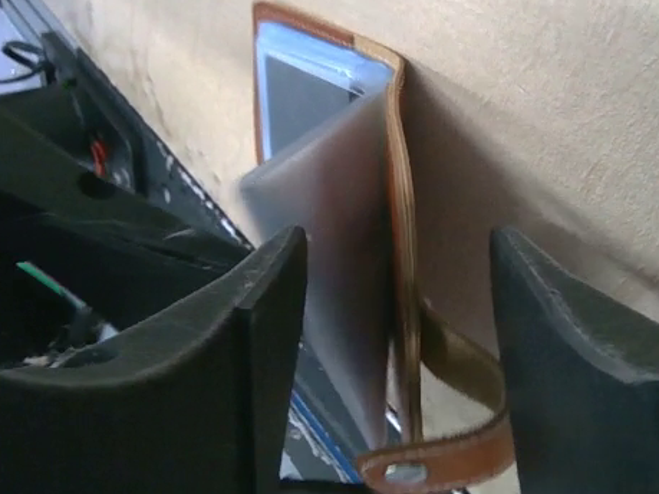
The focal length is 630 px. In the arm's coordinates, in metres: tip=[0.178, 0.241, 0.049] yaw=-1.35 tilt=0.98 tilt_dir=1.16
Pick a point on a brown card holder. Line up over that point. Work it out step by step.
Brown card holder: at (359, 286)
Where the gripper would land: (506, 192)
Error right in the picture ≈ -0.014 m
Error up in the picture ≈ -0.020 m
Picture right, in the arm's axes = (cos(yaw), sin(yaw)) = (cos(-1.35), sin(-1.35)) = (0.219, -0.976)
Picture up, in the arm's axes = (-sin(yaw), cos(yaw)) = (0.976, 0.219)
Move = error right · picture right + error up · picture up = -0.014 · (0.219, -0.976) + (-0.020) · (0.976, 0.219) = (-0.023, 0.009) m
Target = tip + move = (0.178, 0.241) + (-0.023, 0.009) = (0.155, 0.250) m
Length of the move = √((-0.023)² + 0.009²) = 0.025 m
Lined up before moving (within 0.02 m)? 0.025 ≥ 0.02, so no
